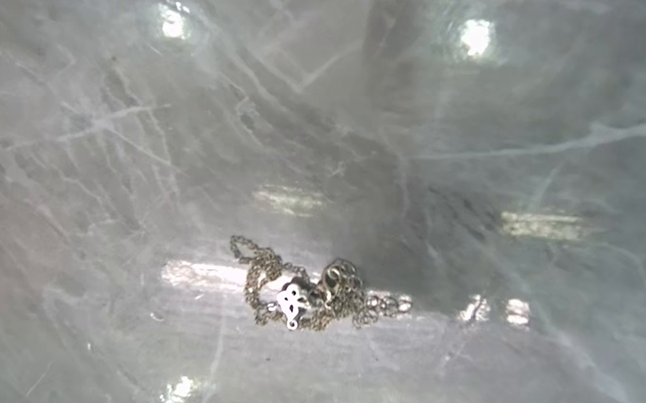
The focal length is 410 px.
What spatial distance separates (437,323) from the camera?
0.395 feet

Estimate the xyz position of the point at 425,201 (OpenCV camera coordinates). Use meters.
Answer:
(0.028, 0.000, 0.111)

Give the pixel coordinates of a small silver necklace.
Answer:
(314, 296)

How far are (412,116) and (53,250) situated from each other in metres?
0.12

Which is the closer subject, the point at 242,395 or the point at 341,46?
the point at 341,46

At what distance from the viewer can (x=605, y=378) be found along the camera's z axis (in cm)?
11.5

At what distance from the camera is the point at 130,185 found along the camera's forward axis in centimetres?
12.8

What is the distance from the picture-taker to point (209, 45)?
11.2 centimetres

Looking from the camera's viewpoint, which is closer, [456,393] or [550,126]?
[550,126]

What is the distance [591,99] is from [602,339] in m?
0.06

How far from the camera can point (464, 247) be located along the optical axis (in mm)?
113

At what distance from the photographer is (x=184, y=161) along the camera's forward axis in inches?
4.82

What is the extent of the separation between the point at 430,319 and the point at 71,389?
0.434ft

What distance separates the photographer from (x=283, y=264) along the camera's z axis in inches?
4.93

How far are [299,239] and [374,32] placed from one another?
57 millimetres

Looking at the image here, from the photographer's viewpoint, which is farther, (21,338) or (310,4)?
(21,338)

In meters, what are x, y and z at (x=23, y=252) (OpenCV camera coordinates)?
(-0.099, 0.016, 0.144)

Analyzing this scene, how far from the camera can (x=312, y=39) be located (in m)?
0.11
